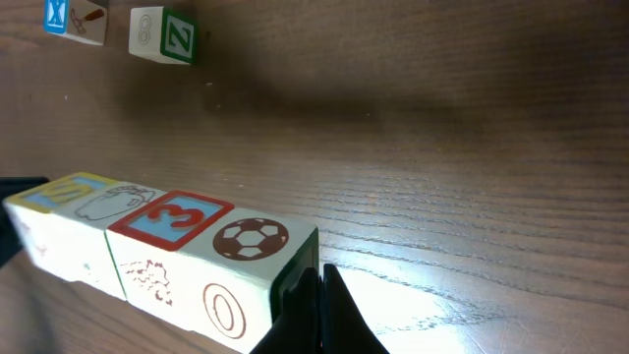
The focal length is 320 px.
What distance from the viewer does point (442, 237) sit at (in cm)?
16.8

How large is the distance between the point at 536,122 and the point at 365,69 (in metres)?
0.09

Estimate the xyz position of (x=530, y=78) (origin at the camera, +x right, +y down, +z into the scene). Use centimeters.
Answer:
(10.2, -4.6, 14.8)

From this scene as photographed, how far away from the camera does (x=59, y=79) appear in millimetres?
298

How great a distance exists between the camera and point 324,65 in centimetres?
18.9

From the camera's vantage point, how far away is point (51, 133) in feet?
1.01

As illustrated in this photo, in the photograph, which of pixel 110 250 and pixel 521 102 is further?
pixel 521 102

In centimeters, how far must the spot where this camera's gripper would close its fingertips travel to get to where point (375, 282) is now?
10.2

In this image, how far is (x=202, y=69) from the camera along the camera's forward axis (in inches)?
8.91

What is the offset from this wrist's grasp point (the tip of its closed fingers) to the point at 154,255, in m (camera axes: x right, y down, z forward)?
(-0.048, -0.011, 0.002)

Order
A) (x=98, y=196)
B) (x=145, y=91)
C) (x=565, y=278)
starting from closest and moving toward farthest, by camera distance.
1. (x=98, y=196)
2. (x=565, y=278)
3. (x=145, y=91)

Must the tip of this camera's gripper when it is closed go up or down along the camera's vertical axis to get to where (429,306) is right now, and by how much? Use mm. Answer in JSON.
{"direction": "down", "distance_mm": 37}

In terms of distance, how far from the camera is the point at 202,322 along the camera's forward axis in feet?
0.32

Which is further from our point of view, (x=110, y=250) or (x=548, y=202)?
(x=548, y=202)

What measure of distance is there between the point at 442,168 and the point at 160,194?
135 mm

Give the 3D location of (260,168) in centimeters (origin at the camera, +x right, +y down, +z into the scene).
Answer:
(-3.4, -0.5, 21.2)

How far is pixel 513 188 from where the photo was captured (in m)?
0.15

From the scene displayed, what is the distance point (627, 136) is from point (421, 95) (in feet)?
0.29

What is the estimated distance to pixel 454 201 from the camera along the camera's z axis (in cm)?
16.5

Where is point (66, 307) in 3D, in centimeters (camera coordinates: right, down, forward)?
(-25.1, 13.5, 32.2)

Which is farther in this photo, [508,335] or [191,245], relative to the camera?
[508,335]

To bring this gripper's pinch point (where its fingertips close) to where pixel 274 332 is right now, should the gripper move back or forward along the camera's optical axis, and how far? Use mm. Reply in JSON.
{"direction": "back", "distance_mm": 36}

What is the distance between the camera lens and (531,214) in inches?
5.95

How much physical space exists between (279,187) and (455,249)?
10.9 cm

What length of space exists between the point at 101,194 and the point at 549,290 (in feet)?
0.67

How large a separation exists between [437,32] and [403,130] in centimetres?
5.2

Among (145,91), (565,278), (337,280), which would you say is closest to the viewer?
(337,280)
